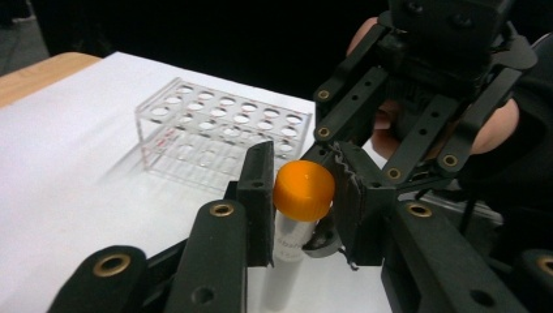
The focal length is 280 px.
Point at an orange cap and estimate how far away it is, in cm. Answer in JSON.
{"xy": [304, 184], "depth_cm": 9.8}
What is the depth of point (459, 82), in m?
0.127
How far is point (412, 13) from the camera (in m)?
0.130
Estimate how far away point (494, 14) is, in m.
0.107
